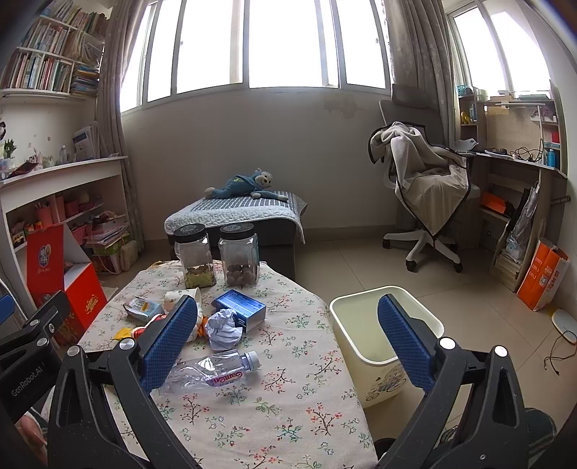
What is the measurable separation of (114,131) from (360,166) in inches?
67.15

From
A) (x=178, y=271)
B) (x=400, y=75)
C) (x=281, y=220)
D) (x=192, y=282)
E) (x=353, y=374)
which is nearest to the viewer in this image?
(x=353, y=374)

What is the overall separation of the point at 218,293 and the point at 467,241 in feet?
5.424

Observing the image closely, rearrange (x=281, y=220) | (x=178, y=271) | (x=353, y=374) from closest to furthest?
(x=353, y=374) < (x=178, y=271) < (x=281, y=220)

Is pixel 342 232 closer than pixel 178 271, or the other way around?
pixel 178 271

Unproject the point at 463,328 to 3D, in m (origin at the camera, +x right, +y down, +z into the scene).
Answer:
(0.700, 0.372, 0.631)

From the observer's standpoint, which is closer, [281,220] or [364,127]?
[281,220]

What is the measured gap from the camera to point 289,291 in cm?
57.5

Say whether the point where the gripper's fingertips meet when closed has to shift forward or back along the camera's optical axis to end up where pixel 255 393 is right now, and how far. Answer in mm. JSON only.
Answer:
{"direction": "forward", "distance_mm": 157}

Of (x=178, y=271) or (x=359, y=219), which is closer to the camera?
(x=178, y=271)

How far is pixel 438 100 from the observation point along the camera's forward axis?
3.618ft

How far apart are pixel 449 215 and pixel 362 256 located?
586mm

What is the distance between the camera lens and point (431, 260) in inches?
45.87

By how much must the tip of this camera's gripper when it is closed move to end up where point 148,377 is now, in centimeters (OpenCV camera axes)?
(-5.3, 1.6, -7.1)

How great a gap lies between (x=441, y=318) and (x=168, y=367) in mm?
982

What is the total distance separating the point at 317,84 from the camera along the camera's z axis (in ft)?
4.060

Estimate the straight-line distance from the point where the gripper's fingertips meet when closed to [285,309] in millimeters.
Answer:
387

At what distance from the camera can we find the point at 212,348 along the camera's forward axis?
0.365 meters

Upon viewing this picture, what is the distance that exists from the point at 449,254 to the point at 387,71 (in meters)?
1.336

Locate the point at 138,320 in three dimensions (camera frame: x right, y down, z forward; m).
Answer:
(-0.371, 0.209, 0.428)

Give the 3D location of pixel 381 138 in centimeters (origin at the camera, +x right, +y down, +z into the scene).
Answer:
(52.6, -55.2, 110.0)

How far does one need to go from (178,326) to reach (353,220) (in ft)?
5.039

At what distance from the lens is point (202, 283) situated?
575mm

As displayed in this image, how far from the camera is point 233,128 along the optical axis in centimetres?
125.4

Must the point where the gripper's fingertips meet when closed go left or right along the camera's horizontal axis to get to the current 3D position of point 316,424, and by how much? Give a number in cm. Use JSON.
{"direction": "right", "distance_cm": 3.7}

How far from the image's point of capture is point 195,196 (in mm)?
1379

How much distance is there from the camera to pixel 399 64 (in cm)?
107.7
